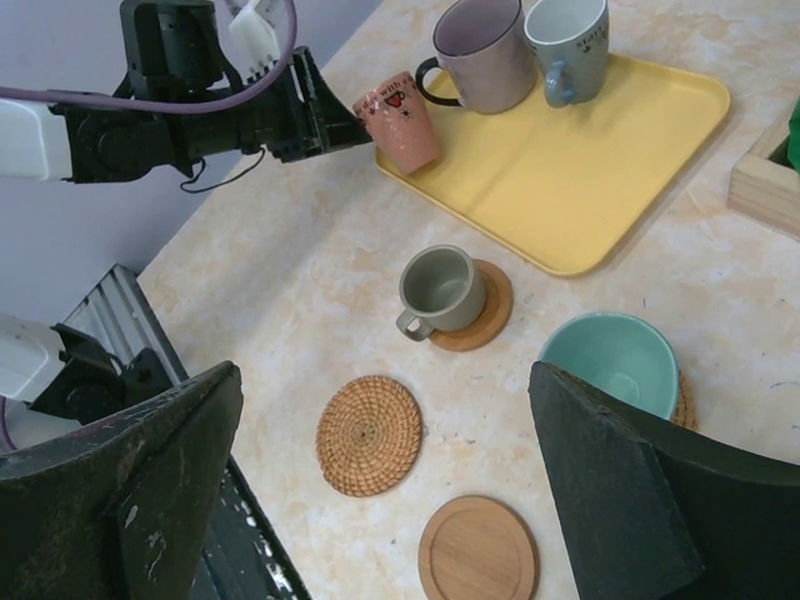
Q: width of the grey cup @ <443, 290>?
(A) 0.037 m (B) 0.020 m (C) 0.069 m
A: (C)
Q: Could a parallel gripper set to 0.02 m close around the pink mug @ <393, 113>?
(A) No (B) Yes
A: (A)
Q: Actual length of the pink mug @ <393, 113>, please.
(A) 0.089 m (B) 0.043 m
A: (A)
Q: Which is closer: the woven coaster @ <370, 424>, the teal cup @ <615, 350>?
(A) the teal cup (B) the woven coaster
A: (A)
